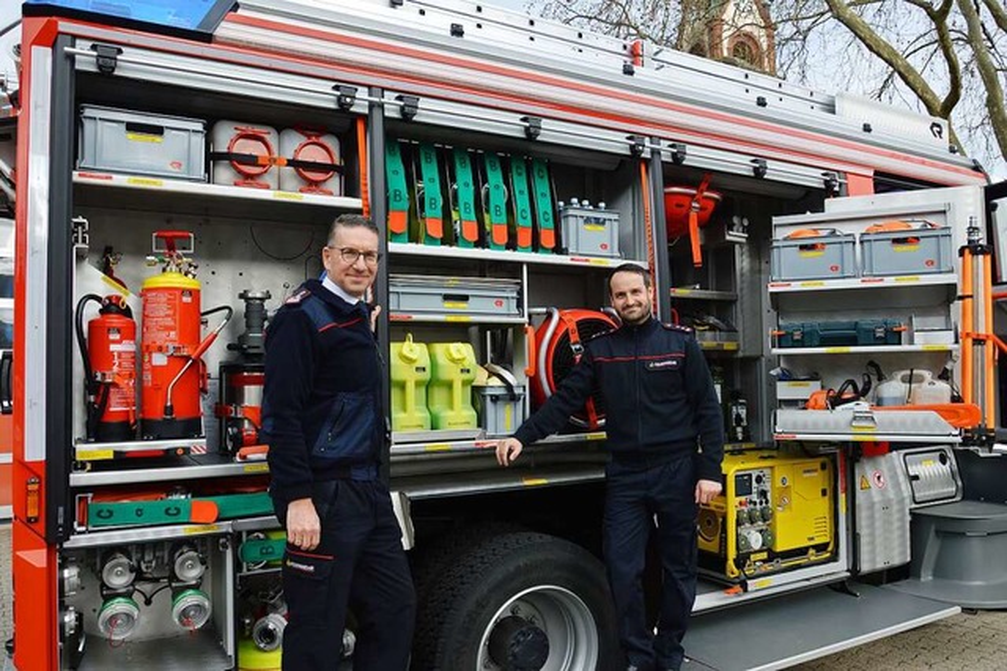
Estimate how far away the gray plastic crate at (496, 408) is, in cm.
357.8
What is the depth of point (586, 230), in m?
3.932
